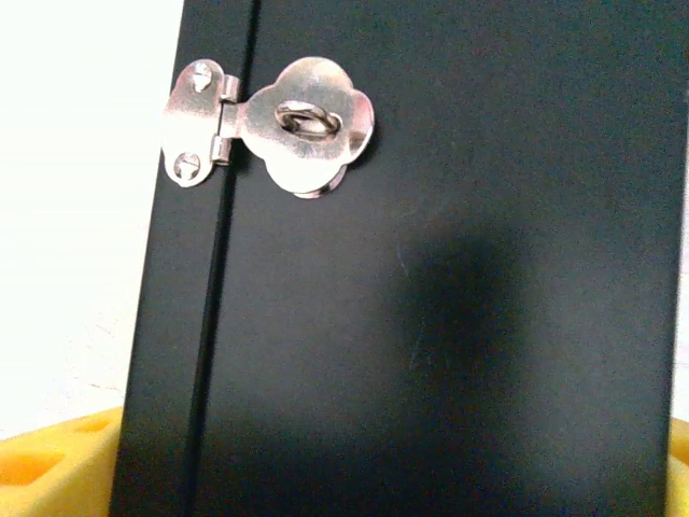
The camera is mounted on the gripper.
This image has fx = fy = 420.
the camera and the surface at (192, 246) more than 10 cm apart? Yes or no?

No.

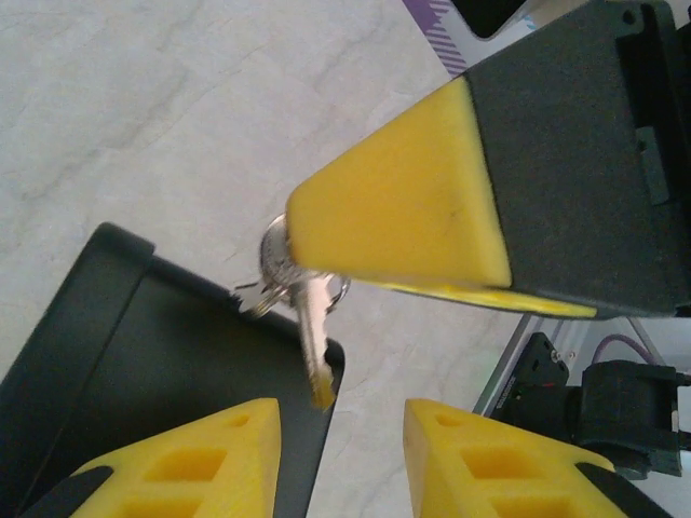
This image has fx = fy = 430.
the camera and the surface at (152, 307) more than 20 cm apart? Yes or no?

No.

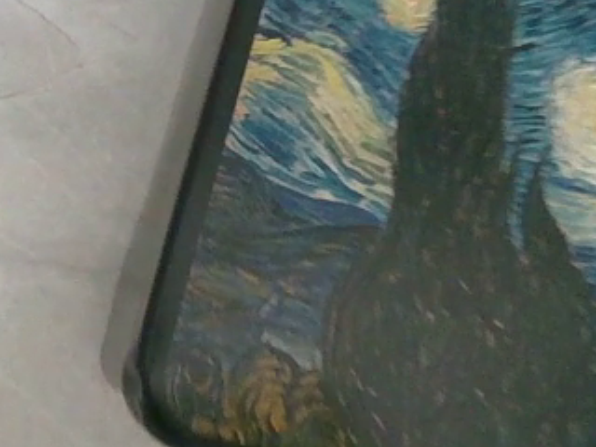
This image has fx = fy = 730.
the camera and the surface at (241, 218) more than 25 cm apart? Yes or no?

No.

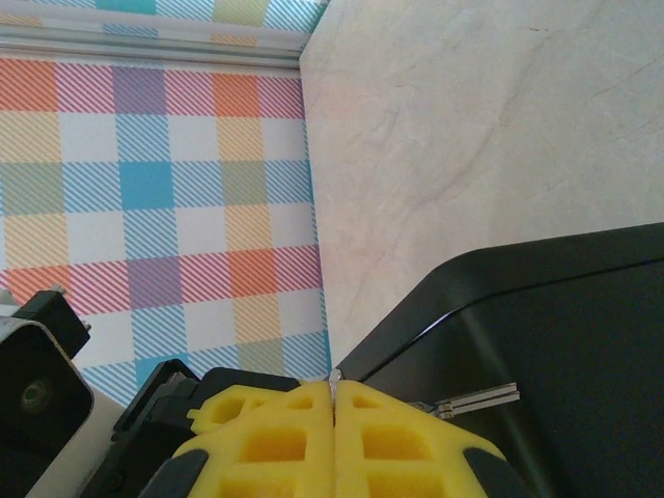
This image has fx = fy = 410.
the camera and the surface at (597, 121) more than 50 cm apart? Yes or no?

No.

